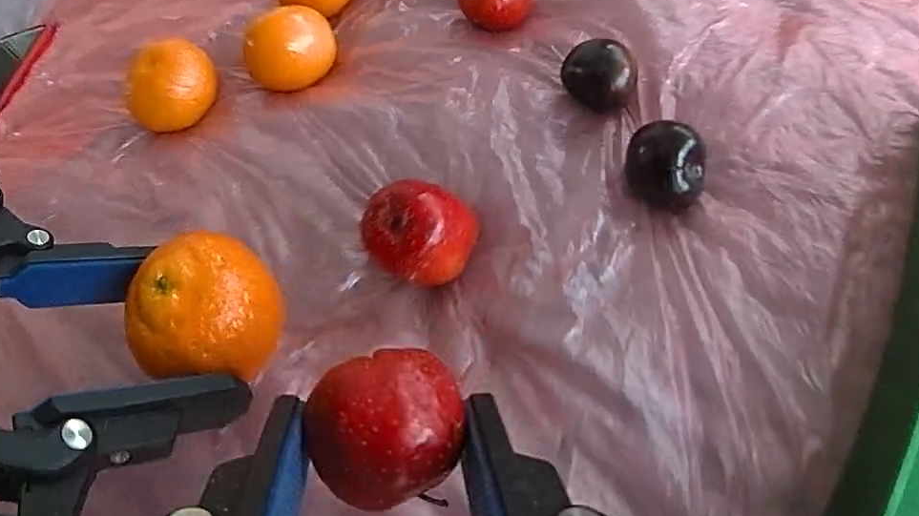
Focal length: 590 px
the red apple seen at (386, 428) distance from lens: 103 millimeters
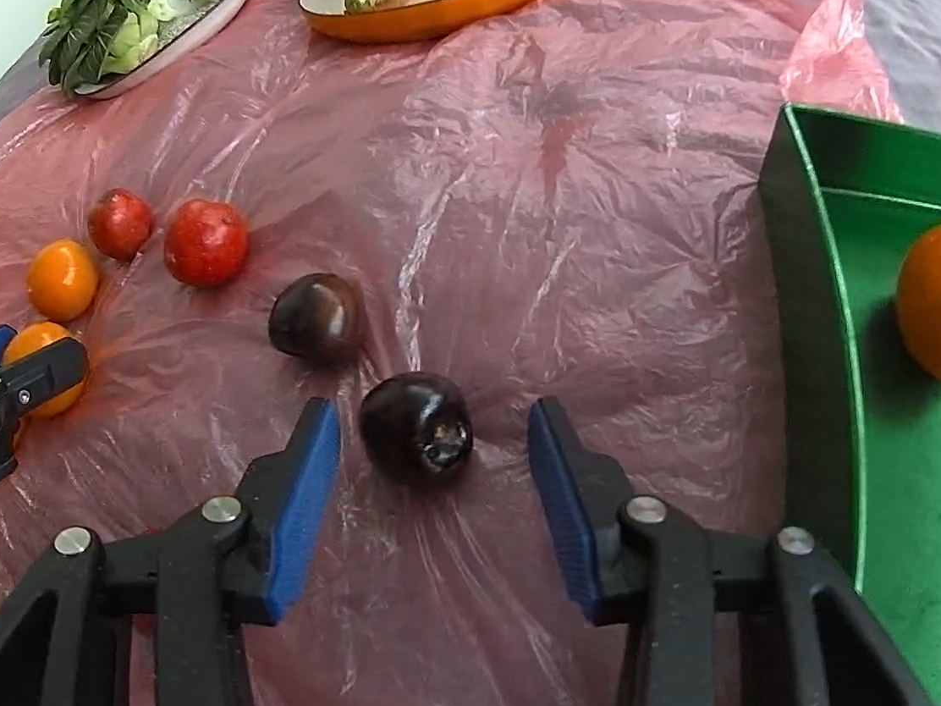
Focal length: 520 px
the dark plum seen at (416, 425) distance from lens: 114 millimeters
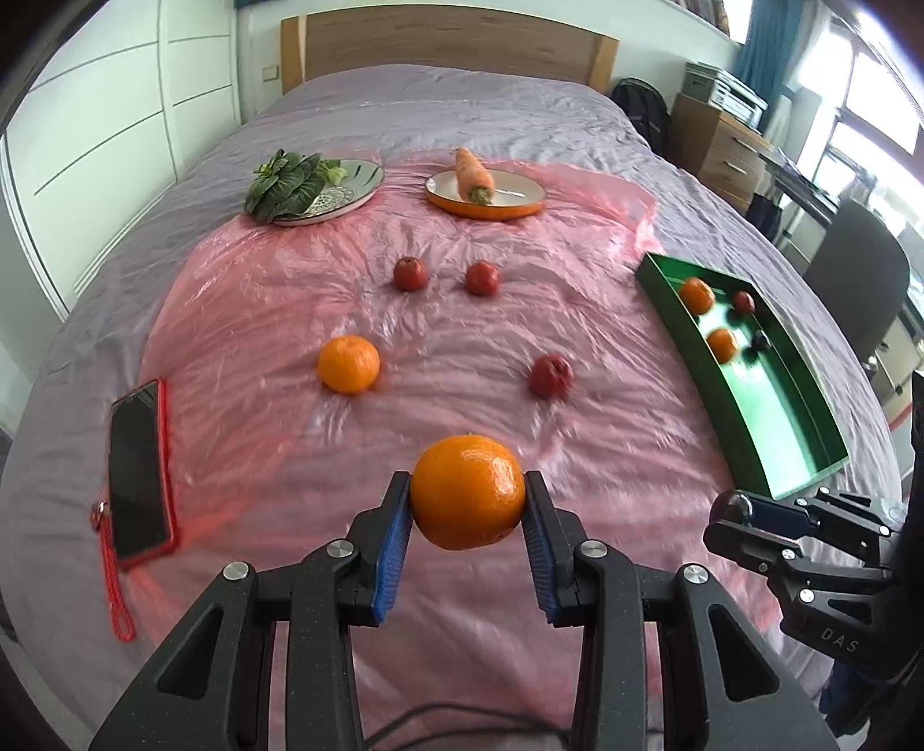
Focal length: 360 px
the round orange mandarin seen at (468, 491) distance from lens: 98 millimeters
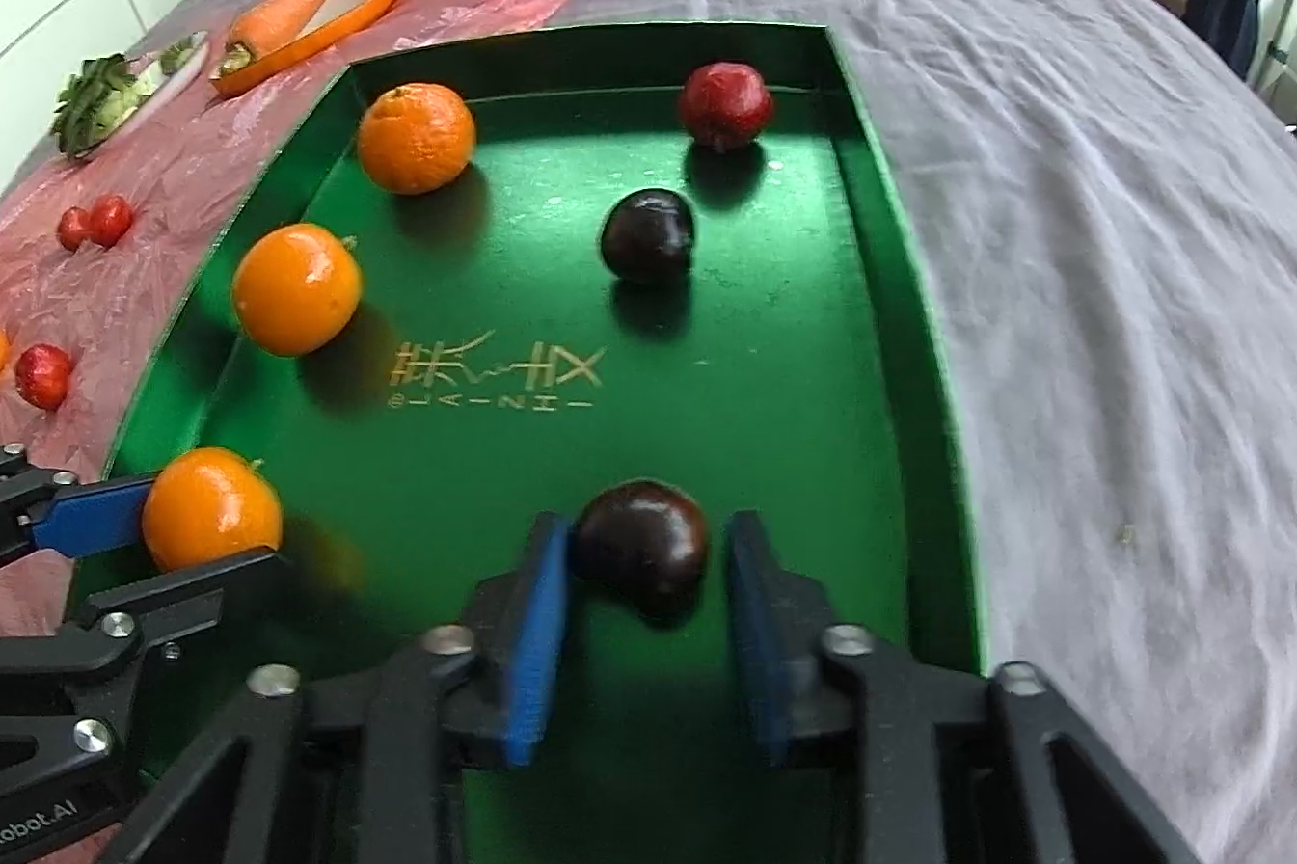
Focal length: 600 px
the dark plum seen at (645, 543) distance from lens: 108 millimeters
